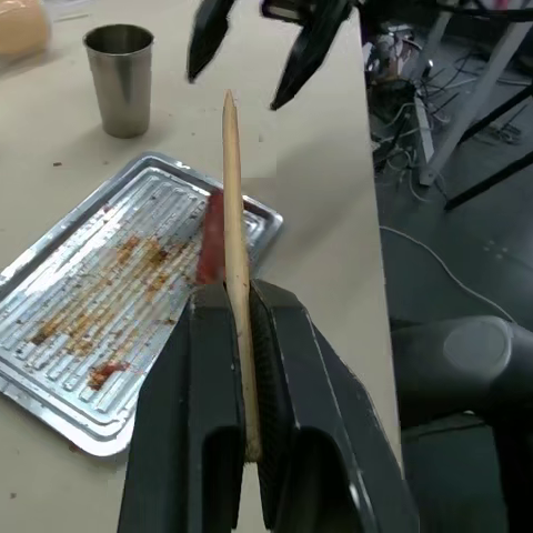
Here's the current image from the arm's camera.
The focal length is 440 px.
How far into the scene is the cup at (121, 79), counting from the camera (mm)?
365
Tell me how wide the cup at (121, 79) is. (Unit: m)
0.050
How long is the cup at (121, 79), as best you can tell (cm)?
9.5
